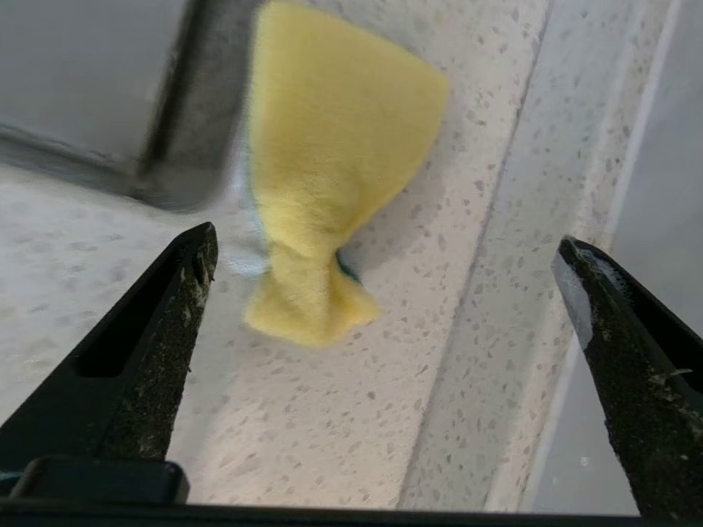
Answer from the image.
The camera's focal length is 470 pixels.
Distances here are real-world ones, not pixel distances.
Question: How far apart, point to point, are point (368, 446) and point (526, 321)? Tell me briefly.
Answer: It's about 2.8 inches.

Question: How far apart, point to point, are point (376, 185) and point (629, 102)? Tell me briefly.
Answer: It's about 3.7 inches.

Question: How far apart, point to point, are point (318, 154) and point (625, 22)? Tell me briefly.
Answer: It's about 4.8 inches.

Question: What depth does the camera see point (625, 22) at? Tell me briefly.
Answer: Estimated at 6.6 inches.

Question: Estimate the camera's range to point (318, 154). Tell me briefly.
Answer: 5.6 inches.

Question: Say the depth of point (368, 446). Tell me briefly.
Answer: Around 6.6 inches.

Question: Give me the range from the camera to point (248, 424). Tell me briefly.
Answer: Maybe 5.8 inches.

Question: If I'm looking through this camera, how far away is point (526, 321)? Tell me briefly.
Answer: It's roughly 6.4 inches from the lens.

